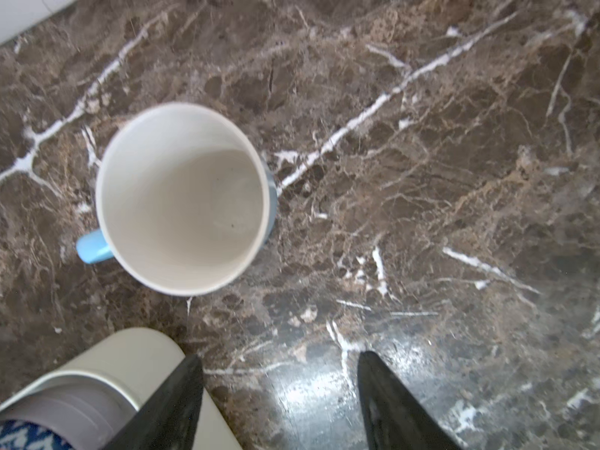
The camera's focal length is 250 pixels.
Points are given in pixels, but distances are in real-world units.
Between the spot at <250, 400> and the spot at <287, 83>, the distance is 26.6 cm.
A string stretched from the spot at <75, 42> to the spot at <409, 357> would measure 38.6 cm.
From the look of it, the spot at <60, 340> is 22.9 cm from the camera.
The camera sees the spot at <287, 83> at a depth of 20.6 cm.
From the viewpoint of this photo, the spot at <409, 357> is 22.9 cm away.
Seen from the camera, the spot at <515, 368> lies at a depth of 22.9 cm.
